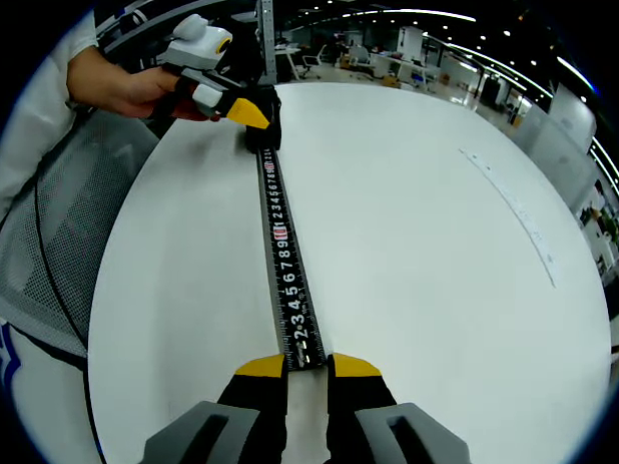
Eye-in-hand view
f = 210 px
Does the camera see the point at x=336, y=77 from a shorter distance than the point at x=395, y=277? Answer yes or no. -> No
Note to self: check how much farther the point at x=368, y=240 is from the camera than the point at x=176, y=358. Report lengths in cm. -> 6.0
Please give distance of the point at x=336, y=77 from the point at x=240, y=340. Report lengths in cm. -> 448.7
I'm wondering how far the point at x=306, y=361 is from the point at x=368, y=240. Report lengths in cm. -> 10.6
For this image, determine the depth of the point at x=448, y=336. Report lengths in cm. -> 12.1
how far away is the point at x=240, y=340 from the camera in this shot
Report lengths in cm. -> 12.5
